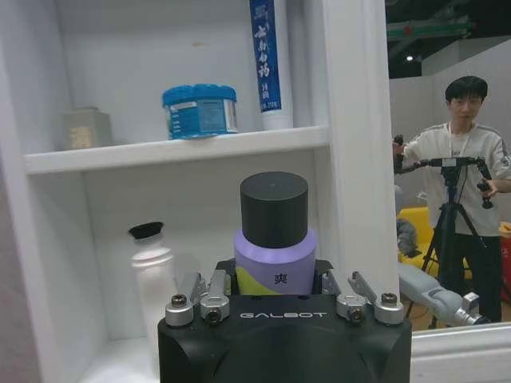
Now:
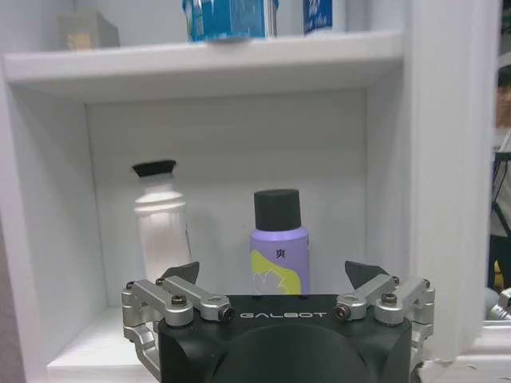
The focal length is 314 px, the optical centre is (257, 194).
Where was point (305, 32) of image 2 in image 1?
[261, 111]
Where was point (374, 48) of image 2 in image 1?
[309, 138]
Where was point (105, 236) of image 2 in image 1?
[106, 282]
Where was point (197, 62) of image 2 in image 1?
[176, 154]
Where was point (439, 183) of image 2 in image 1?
[357, 241]
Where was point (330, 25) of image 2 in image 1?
[279, 109]
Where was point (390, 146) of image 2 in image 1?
[327, 208]
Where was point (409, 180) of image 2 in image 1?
[337, 239]
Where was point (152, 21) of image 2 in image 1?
[137, 108]
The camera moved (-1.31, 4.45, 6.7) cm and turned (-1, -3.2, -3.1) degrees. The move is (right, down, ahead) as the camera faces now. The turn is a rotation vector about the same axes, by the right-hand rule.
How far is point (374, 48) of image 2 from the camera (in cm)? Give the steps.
Match in image 1: (309, 138)
Lens distortion: small
Without the rotation = (309, 138) rotated by (1, 3.2, 3.1) degrees = (331, 135)
Disparity in y = 135 - 48 = 87 px
Pixels from centre = 135 - 194 = -59 px
Depth = (focal length * move down - pixels from centre * move ahead) / disparity = (314 * 4.45 - (-59) * 6.7) / 87 = (1397.3 - (-395.3)) / 87 = 1792.6 / 87 = 20.6 cm
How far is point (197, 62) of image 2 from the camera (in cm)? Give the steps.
Match in image 1: (176, 154)
Lens distortion: small
Without the rotation = (176, 154) rotated by (1, 3.2, 3.1) degrees = (197, 145)
Disparity in y = 145 - 62 = 83 px
Pixels from centre = 145 - 194 = -49 px
Depth = (focal length * move down - pixels from centre * move ahead) / disparity = (314 * 4.45 - (-49) * 6.7) / 83 = (1397.3 - (-328.3)) / 83 = 1725.6 / 83 = 20.8 cm
